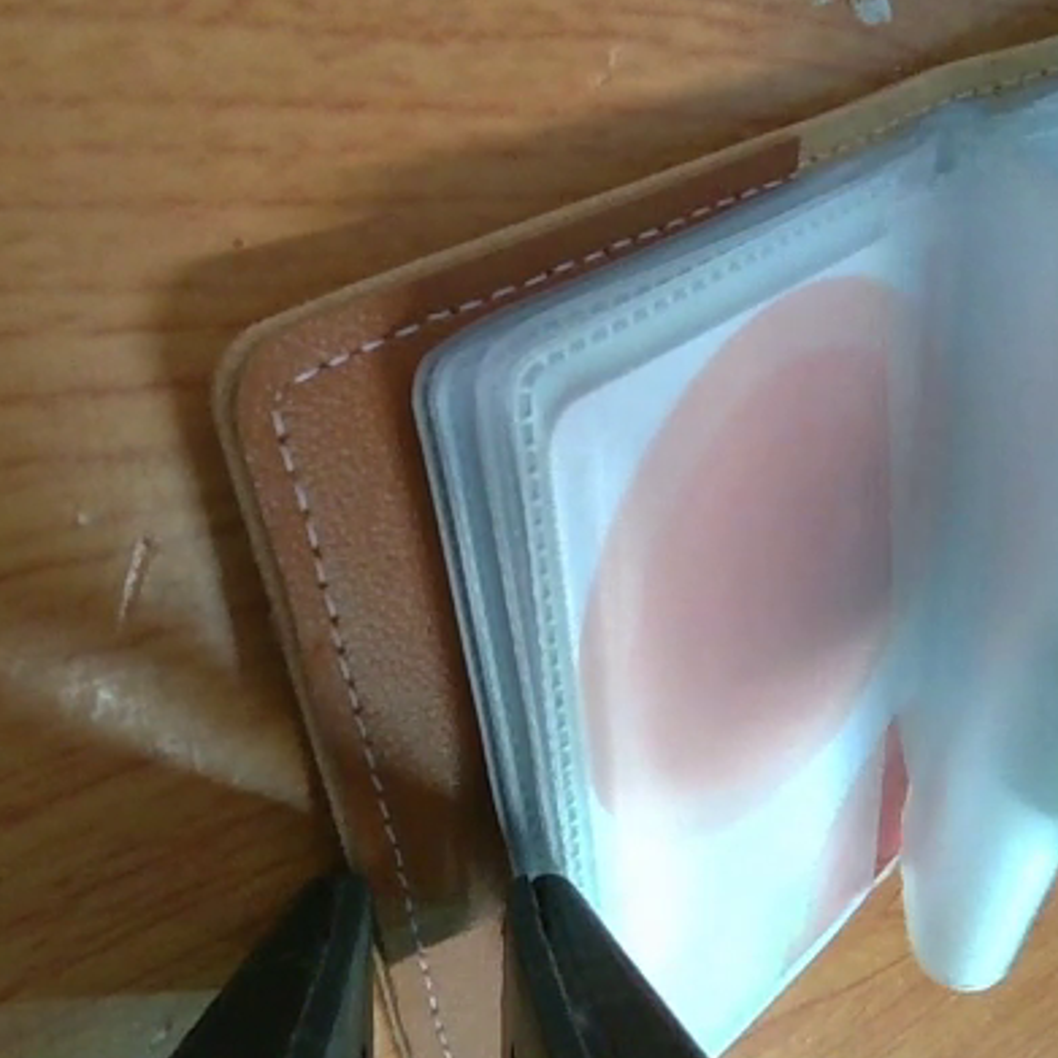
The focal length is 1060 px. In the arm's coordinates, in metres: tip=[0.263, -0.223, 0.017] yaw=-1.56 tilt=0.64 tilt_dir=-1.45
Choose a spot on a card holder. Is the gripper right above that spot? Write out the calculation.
Card holder: pixel (315, 418)
Where the gripper would land: (424, 934)
Error right in the picture ≈ -0.009 m
Error up in the picture ≈ 0.050 m
Picture right, in the arm's axes = (cos(yaw), sin(yaw)) = (cos(-1.56), sin(-1.56)) = (0.011, -1.000)
Picture up, in the arm's axes = (-sin(yaw), cos(yaw)) = (1.000, 0.011)
Move = error right × picture right + error up × picture up = -0.009 × (0.011, -1.000) + 0.050 × (1.000, 0.011) = (0.050, 0.010) m
New position = tip + move = (0.263, -0.223) + (0.050, 0.010) = (0.313, -0.213) m
Length of the move = √(0.050² + 0.010²) = 0.051 m
Lined up (within 0.02 m)? 0.051 ≥ 0.02, so no
